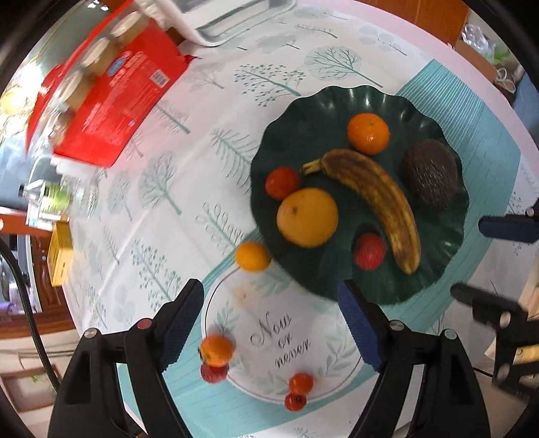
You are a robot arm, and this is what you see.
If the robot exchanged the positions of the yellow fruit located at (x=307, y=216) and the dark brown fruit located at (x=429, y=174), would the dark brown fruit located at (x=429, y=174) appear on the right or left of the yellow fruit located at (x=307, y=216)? left
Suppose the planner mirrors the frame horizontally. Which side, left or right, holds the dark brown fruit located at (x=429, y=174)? left
